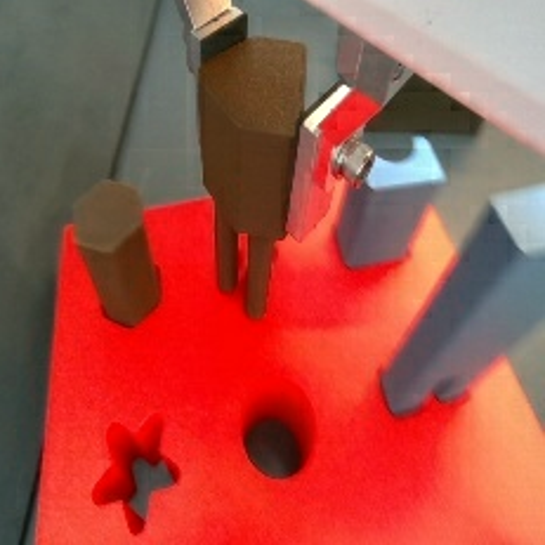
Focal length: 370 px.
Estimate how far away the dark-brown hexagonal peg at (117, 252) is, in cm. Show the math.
Actual size ≈ 2.7 cm
Edge pixels: (85, 260), (147, 246)
Size in pixels = √((147 − 85)² + (260 − 246)²) = 64 px
Depth = focal length × actual size ÷ size in pixels = 370 × 2.7 ÷ 64 = 15.6 cm
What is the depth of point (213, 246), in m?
0.22
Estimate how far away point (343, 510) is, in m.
0.16
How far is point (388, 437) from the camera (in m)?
0.17
